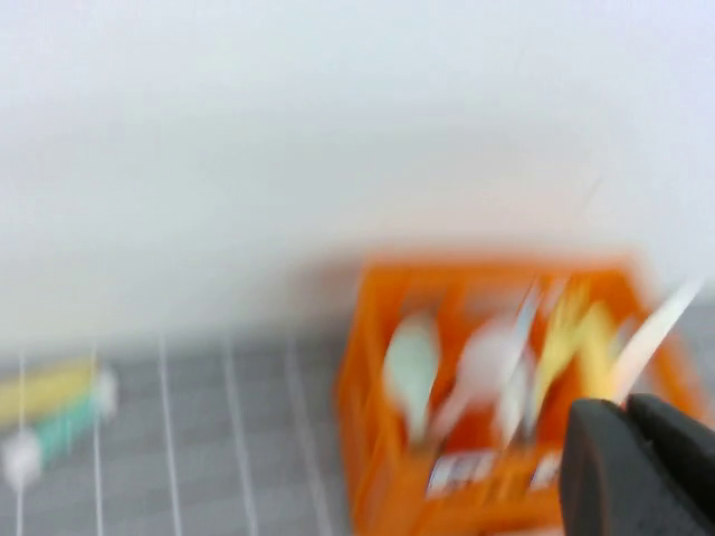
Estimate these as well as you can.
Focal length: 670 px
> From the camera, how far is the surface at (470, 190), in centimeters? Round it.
Roughly 48 centimeters from the viewpoint.
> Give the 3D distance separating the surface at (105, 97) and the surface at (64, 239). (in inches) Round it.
It comes to 5 inches.
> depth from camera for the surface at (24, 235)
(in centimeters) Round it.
Maybe 43 centimeters.
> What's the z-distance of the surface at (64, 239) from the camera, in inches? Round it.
17 inches or so.
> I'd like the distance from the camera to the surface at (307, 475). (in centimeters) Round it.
About 50 centimeters.
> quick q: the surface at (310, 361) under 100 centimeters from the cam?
Yes.
